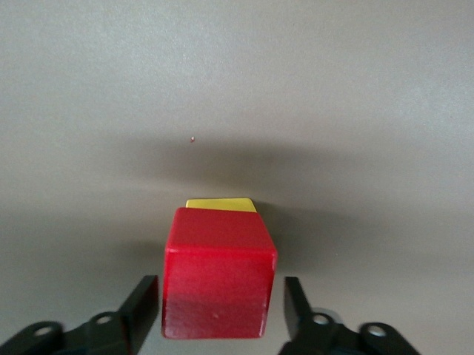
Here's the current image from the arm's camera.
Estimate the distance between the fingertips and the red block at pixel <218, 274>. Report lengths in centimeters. 3.3 cm
